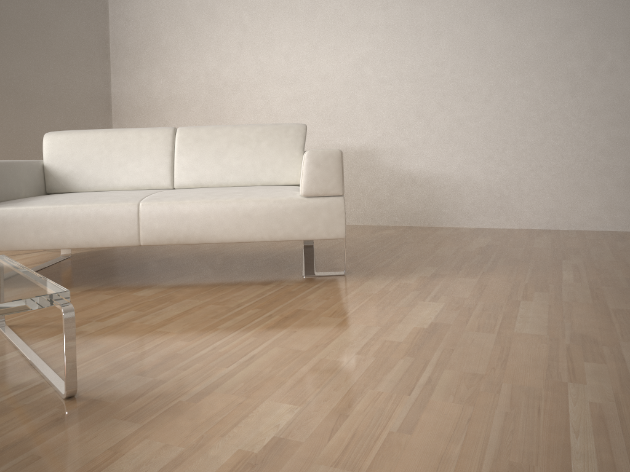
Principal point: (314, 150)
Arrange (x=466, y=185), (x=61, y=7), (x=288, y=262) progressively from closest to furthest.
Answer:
(x=288, y=262), (x=466, y=185), (x=61, y=7)

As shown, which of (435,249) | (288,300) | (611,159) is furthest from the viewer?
(611,159)

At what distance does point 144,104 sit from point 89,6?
40.7 inches

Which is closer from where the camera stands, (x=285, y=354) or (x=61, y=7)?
(x=285, y=354)

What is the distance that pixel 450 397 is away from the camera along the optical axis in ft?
3.97

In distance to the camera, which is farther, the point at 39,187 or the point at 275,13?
the point at 275,13

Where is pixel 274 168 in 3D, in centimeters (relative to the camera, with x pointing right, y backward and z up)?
(-22, -293, -10)

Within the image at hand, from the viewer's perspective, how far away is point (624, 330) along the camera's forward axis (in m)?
1.60

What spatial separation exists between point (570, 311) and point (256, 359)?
107 centimetres

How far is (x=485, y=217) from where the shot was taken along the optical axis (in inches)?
149

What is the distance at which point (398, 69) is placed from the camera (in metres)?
4.02

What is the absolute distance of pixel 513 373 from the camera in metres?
1.33

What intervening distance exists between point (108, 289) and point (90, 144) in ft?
3.08

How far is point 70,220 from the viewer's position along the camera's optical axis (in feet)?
7.54

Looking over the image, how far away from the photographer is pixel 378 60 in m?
4.09

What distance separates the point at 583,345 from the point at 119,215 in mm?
1797

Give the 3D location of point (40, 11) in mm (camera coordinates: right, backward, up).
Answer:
(-2292, -4495, 1157)

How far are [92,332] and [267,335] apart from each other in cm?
59

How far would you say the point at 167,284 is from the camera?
2403mm

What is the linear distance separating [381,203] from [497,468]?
10.4 feet

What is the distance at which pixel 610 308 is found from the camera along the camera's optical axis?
183 cm

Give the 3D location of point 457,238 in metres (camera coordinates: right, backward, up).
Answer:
(0.90, -3.39, -0.56)

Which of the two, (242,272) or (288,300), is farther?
(242,272)
